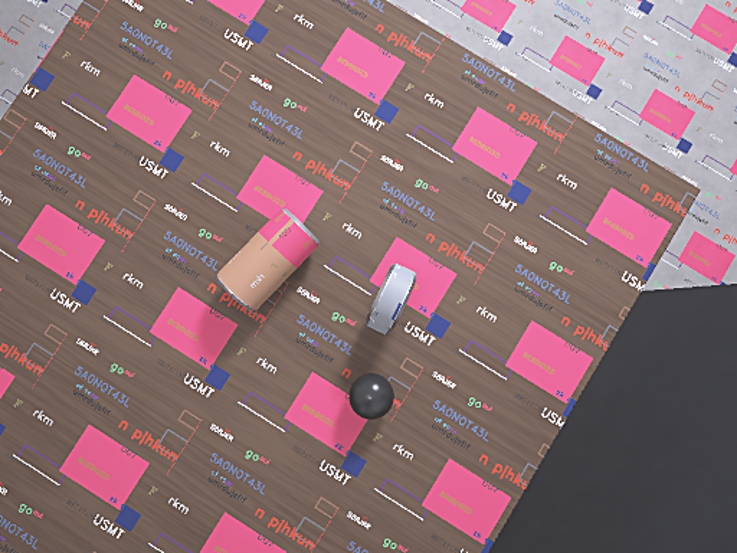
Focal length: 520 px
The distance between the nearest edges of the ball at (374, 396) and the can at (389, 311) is 51 millimeters.
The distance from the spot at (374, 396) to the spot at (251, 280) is 203 millimeters.
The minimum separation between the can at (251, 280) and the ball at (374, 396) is 150 millimeters.
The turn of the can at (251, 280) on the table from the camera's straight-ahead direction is 39 degrees.
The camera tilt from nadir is 4 degrees.
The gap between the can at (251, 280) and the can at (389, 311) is 93 millimeters.
